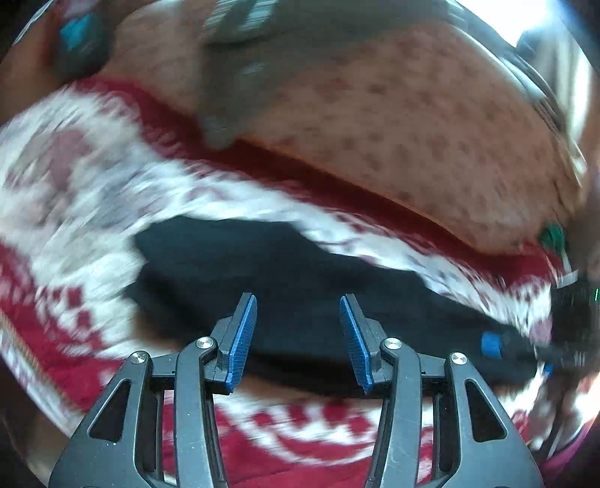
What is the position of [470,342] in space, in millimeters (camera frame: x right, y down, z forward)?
(225, 125, 217)

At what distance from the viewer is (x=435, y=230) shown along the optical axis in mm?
442

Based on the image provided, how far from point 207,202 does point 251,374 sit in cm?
22.3

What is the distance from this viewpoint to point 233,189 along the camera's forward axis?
0.335m

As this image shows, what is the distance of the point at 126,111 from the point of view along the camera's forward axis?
0.294 metres

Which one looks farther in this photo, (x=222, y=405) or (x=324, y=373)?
(x=324, y=373)

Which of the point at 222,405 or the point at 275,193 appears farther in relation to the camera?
the point at 275,193

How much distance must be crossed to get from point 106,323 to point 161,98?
0.454 meters

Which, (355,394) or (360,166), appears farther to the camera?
(360,166)

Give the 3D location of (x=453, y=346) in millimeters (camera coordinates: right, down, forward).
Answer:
(185, 118, 207)

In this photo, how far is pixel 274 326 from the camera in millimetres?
174

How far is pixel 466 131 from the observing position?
1.270 ft

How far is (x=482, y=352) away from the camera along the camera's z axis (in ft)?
0.691

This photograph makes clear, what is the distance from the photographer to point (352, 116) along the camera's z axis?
0.390 metres

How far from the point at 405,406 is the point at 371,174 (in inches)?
17.06

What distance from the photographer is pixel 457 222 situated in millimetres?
446

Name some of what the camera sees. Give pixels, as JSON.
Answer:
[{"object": "red-and-white blanket", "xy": [75, 210]}]

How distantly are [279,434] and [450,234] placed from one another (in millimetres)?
518
